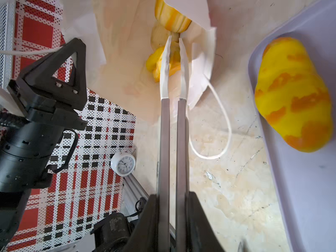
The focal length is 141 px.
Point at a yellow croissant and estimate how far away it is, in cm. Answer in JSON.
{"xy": [293, 95], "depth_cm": 13.9}
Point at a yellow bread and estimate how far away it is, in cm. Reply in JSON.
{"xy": [155, 63], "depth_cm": 28.9}
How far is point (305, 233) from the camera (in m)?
0.15
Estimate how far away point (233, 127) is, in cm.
23.1
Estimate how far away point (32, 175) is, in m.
0.20
